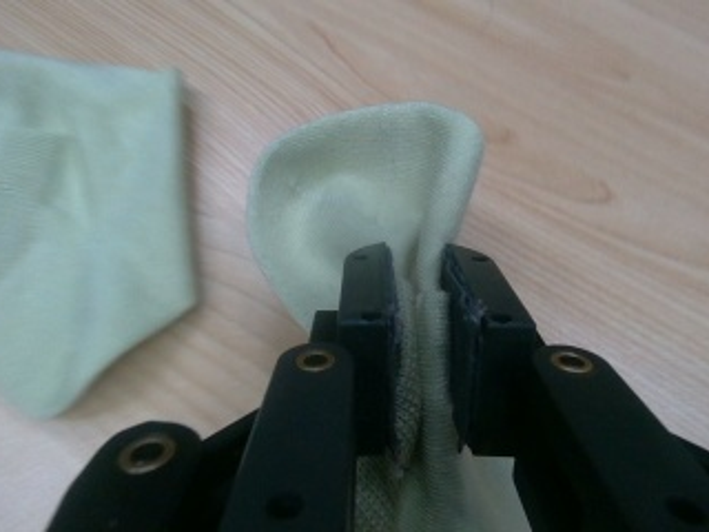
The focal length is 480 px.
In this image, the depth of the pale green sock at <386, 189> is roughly 11.6 centimeters.
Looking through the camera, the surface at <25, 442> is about 13.0 centimeters away.
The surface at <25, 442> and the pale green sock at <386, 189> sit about 11.6 centimeters from each other.
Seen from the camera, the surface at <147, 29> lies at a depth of 19.9 centimeters.
